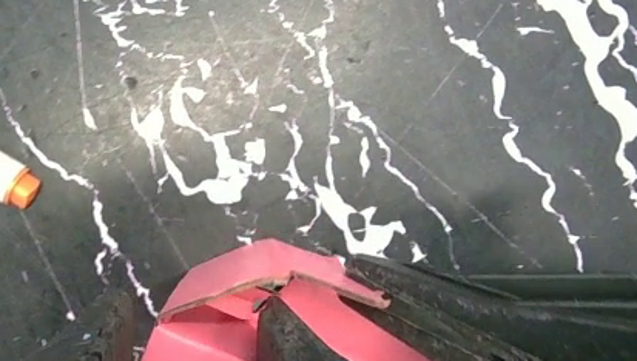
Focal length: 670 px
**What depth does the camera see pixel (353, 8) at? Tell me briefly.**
Pixel (353, 8) lies at roughly 0.222 meters from the camera.

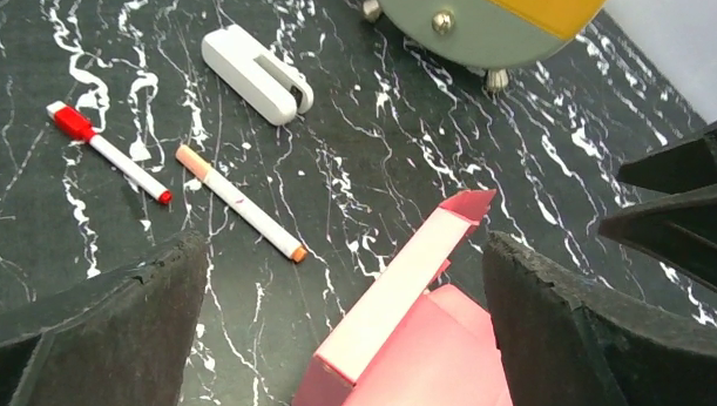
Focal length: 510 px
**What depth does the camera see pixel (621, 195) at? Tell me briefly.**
Pixel (621, 195) lies at roughly 0.513 meters from the camera.

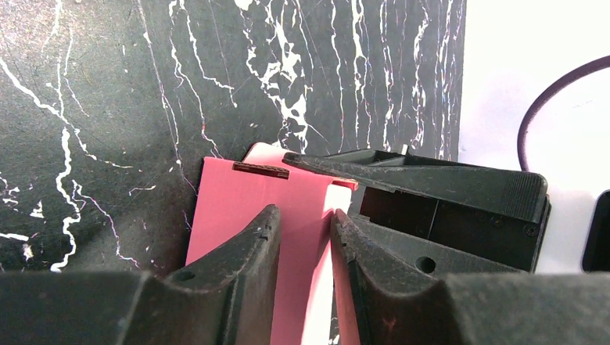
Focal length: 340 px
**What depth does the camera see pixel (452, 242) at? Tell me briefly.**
Pixel (452, 242) lies at roughly 0.183 meters from the camera.

